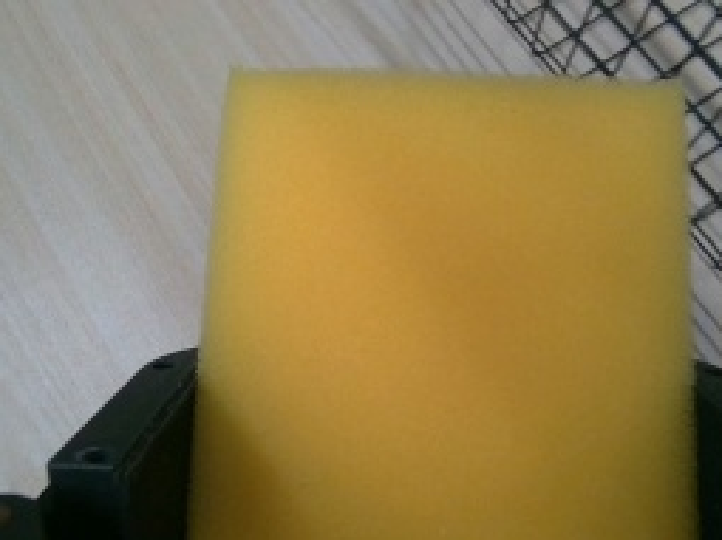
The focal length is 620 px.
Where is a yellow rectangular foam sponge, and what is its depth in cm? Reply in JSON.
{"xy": [440, 501], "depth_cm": 7.3}
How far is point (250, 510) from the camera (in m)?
0.074
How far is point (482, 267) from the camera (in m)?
0.076
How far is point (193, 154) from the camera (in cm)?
18.1
